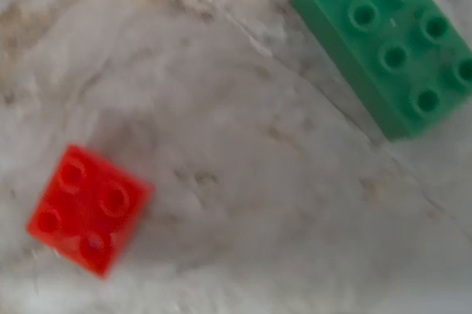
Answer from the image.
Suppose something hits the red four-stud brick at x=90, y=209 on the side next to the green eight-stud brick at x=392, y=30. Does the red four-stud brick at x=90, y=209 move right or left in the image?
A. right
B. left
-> B. left
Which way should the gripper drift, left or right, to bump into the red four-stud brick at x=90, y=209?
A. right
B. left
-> B. left
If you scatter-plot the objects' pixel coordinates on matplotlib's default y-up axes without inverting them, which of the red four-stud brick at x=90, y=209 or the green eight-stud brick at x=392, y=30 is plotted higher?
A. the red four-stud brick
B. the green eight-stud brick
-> A. the red four-stud brick
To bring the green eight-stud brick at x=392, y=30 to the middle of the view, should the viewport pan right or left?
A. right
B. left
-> A. right
